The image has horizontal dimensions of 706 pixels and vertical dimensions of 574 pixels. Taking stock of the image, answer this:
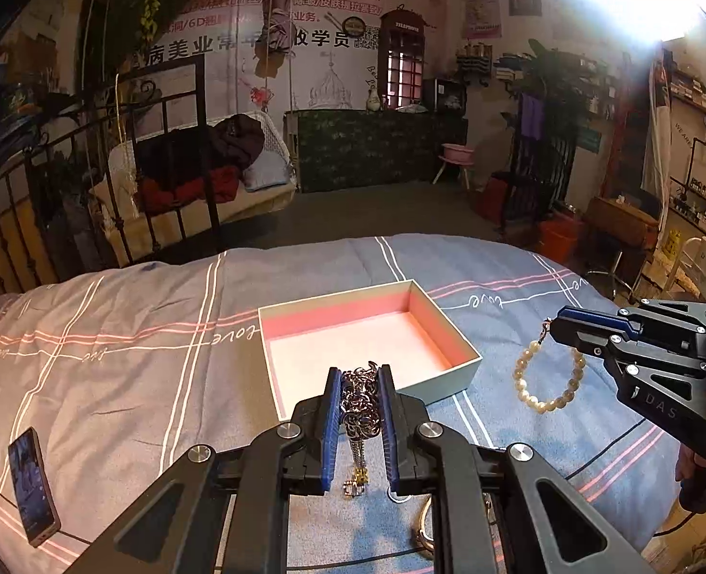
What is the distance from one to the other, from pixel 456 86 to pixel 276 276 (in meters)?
3.323

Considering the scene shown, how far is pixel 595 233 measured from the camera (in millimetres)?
1679

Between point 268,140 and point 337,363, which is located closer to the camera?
point 337,363

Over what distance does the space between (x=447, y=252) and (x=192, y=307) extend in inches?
17.86

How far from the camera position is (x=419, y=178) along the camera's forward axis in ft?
9.312

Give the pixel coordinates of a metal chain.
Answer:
(361, 408)

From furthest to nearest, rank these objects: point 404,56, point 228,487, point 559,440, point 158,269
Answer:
point 404,56
point 158,269
point 559,440
point 228,487

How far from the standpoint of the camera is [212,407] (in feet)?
0.896

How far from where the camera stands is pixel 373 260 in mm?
511

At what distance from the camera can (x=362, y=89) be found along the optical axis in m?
2.529

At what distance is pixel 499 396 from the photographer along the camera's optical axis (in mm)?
278

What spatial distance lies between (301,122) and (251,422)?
2414mm

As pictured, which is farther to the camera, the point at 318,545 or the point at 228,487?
the point at 318,545

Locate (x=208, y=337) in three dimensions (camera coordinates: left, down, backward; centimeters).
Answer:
(19.9, 6.7, -37.0)

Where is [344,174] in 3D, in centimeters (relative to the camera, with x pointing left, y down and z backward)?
(7.9, -100.7, -251.7)

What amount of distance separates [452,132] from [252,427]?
10.780 feet

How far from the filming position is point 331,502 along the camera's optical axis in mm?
192

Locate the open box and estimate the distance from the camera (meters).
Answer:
(457, 374), 0.263 meters

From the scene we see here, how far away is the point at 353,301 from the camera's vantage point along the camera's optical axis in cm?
36.4
